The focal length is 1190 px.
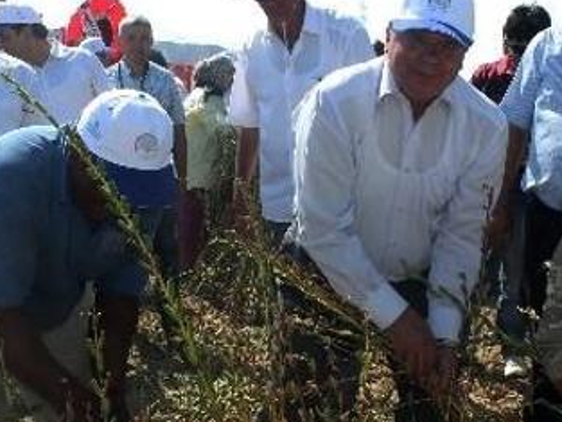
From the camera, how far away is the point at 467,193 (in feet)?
10.2

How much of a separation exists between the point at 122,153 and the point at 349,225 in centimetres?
63

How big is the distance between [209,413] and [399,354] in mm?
926

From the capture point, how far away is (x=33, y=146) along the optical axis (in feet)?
9.39

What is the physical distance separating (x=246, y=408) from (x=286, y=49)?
269cm

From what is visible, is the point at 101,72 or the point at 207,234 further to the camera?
the point at 207,234

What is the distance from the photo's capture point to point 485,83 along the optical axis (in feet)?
17.3

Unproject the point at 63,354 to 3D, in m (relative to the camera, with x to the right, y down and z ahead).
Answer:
(-0.60, 0.40, 3.25)

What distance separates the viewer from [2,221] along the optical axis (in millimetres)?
2741

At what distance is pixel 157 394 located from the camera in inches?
151

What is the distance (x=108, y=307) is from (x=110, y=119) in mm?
597

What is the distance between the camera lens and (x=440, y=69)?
2.93 metres

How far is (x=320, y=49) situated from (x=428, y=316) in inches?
67.2

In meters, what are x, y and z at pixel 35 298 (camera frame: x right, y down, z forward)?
(-0.64, 0.23, 3.06)

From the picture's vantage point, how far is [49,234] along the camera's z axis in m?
2.87

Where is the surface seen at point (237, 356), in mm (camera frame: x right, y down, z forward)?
(-87, 294, 2386)

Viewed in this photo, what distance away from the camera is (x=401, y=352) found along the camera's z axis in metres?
2.84

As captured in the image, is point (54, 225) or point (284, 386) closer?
point (284, 386)

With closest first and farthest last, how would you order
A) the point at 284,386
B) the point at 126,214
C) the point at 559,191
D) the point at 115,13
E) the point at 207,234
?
the point at 126,214 → the point at 284,386 → the point at 559,191 → the point at 207,234 → the point at 115,13

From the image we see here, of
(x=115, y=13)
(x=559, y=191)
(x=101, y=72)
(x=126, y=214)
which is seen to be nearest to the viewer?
(x=126, y=214)

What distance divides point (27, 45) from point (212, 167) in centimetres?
158

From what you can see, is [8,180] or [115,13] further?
[115,13]

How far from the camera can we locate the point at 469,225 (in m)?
3.14
